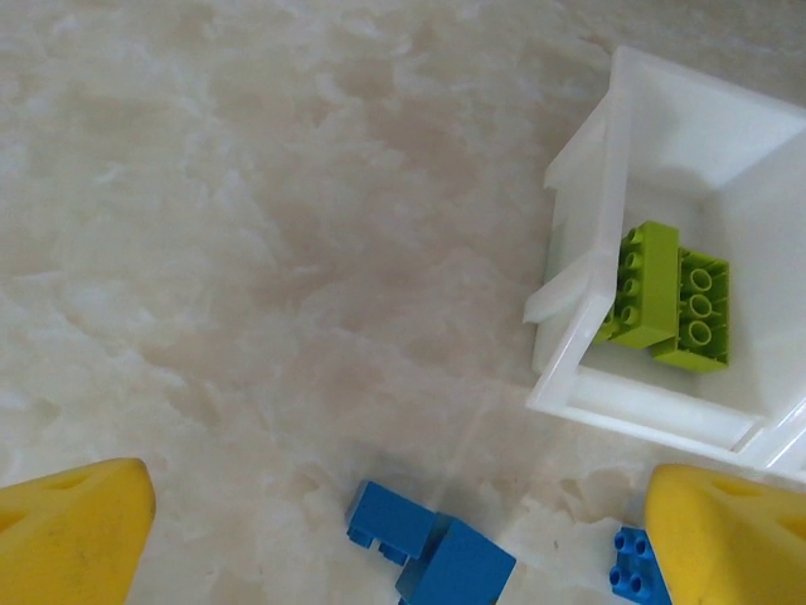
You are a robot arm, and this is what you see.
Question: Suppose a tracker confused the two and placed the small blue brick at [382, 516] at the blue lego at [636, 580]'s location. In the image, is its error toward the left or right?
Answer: right

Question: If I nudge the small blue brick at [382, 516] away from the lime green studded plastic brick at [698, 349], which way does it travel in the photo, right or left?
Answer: left

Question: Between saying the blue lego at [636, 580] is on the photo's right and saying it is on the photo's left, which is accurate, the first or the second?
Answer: the first

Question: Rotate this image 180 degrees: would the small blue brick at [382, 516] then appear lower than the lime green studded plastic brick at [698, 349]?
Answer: no

